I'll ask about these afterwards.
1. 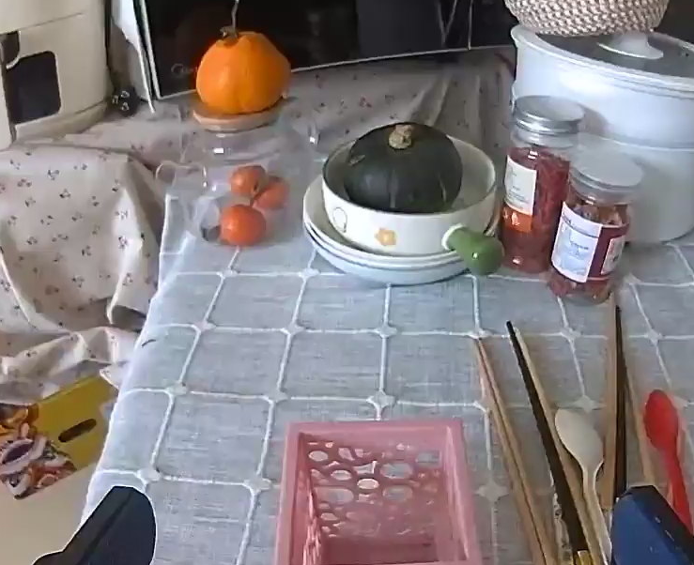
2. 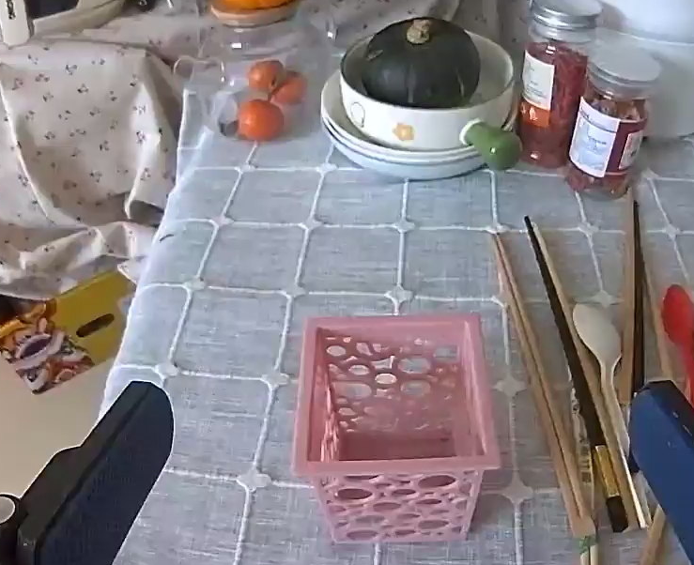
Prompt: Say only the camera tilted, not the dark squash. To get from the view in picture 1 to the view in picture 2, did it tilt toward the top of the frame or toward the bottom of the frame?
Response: toward the bottom of the frame

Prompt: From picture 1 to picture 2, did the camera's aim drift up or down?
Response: down

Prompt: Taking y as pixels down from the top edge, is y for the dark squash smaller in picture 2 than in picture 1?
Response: yes

